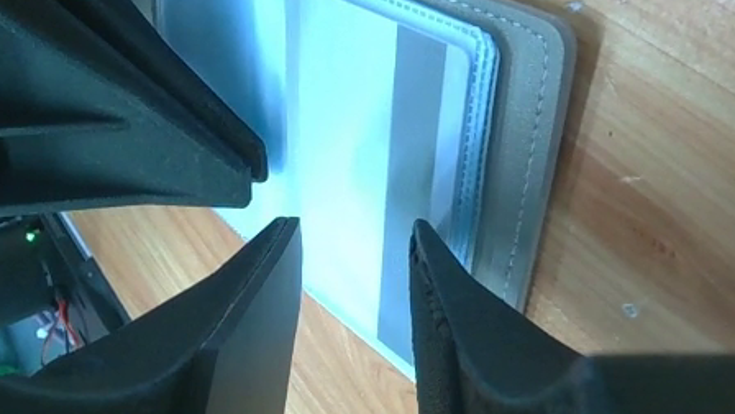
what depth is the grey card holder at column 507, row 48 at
0.129 m
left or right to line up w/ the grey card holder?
Right
